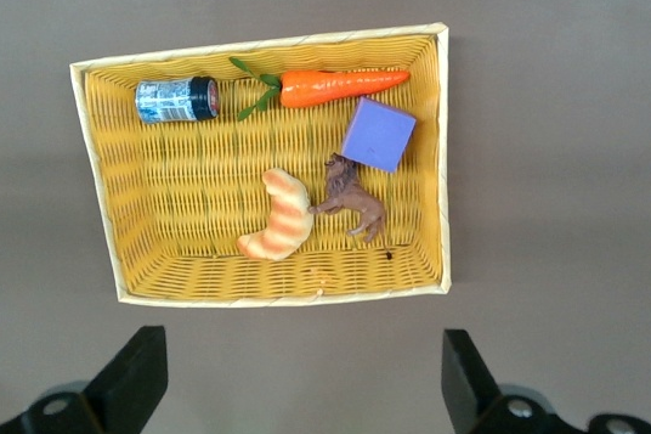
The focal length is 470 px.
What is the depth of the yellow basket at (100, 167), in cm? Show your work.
Actual span ≈ 38.1 cm
Edges: (98, 191), (446, 158)
Apparent span = √((446 - 98)² + (191 - 158)²) = 350 px
Depth = focal length × actual span / apparent span = 470 × 38.1 / 350 = 51.2 cm
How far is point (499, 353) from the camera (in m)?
0.601
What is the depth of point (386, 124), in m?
0.485
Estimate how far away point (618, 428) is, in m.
0.095
